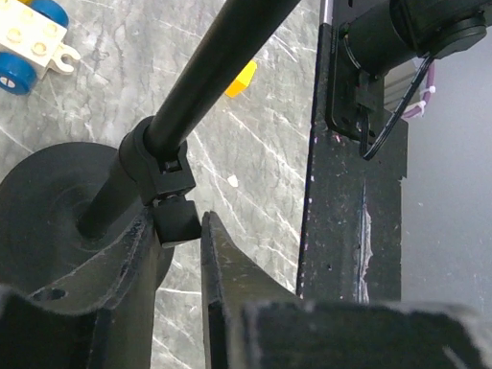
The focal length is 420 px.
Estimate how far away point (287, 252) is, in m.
0.339
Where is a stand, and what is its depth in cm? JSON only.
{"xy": [221, 57], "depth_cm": 9.4}
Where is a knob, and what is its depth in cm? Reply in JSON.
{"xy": [177, 221], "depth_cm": 13.3}
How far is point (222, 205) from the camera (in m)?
0.321
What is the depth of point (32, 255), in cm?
24.0
